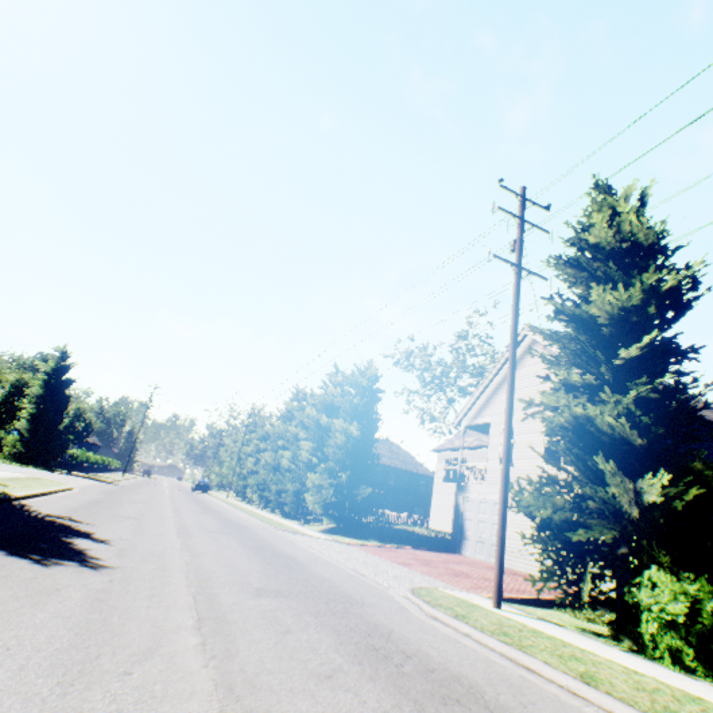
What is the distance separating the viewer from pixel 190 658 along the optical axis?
3.89 m

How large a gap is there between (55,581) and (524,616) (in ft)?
29.3

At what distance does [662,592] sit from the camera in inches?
322

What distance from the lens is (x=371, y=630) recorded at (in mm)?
6176

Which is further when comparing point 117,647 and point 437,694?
point 437,694

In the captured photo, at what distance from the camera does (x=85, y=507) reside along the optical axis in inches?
539

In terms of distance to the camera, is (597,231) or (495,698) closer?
(495,698)

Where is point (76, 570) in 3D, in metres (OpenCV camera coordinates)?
(-3.89, 2.98, 5.98)

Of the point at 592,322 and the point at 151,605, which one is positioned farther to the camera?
the point at 592,322

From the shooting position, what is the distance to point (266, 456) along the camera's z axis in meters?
40.8

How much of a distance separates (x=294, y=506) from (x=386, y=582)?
2030 cm

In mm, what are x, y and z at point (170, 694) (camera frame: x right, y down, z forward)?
(-1362, 2476, 3180)

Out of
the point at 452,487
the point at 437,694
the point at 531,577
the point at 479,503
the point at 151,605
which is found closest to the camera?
the point at 437,694

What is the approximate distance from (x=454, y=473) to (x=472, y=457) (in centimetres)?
481

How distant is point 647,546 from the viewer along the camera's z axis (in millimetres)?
9140

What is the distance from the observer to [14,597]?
4.46m

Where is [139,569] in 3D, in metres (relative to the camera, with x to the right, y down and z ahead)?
(-3.44, 3.38, 6.84)

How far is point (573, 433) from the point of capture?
1083 cm

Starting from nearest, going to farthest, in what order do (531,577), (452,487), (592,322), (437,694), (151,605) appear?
(437,694) → (151,605) → (531,577) → (592,322) → (452,487)

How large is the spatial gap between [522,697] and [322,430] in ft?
90.5

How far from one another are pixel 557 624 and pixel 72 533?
1031 cm

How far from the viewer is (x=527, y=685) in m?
5.22

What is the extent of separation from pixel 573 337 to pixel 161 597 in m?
11.4
